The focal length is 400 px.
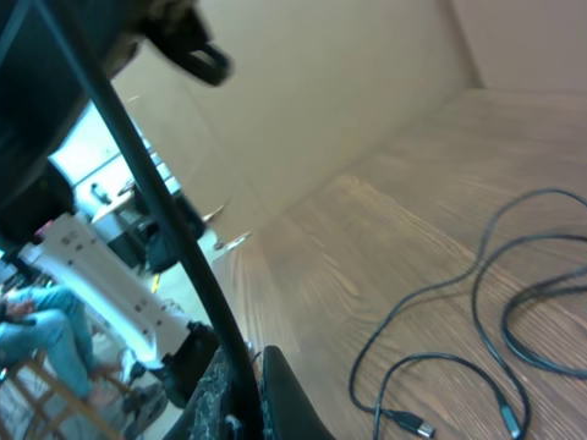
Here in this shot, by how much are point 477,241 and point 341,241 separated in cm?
26.0

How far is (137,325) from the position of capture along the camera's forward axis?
42.2 centimetres

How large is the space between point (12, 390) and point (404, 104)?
7.704 feet

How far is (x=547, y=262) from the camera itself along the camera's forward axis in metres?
0.502

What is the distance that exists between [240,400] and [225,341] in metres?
0.015

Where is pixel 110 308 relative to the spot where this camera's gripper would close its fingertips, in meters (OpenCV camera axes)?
(-0.188, 0.061, 0.316)

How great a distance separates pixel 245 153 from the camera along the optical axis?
1.001m

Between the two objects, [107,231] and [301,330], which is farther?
[107,231]

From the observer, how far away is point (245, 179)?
1.021 meters

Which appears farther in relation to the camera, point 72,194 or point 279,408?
point 72,194

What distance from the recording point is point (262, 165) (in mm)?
1023

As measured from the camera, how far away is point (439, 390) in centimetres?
43.8

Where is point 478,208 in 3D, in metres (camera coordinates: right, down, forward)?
(0.290, -0.019, 0.651)

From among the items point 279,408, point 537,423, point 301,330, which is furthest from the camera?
point 301,330

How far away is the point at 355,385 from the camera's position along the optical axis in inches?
19.61

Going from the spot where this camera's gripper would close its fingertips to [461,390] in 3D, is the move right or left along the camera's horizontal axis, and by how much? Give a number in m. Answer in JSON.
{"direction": "right", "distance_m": 0.182}

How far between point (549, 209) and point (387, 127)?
56.3cm

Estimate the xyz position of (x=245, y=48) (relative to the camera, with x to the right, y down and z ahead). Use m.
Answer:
(-0.115, -0.404, 0.921)

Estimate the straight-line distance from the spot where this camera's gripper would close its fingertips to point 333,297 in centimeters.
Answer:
57.7

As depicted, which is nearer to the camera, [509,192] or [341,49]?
[509,192]

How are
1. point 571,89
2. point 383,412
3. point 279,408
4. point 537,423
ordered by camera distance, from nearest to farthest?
point 279,408 → point 537,423 → point 383,412 → point 571,89

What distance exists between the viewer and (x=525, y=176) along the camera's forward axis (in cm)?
65.7

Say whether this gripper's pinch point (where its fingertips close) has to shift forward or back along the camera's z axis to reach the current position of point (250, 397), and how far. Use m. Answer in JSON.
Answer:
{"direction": "back", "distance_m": 0.023}

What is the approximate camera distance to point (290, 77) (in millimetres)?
970

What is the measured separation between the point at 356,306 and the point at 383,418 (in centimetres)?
19.1

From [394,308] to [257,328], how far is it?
0.253 meters

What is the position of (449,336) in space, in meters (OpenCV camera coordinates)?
(0.183, 0.138, 0.486)
